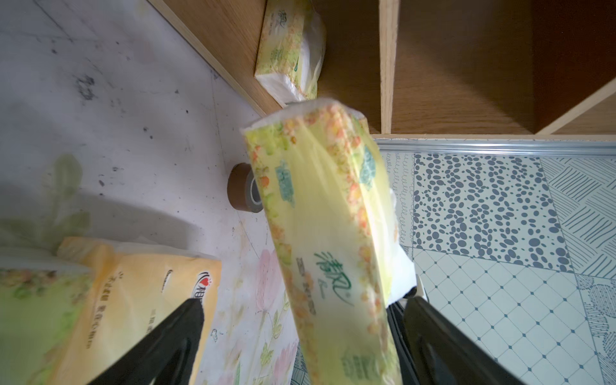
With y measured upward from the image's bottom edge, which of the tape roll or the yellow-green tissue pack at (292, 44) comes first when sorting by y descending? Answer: The yellow-green tissue pack.
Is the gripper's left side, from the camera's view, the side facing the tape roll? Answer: Yes.
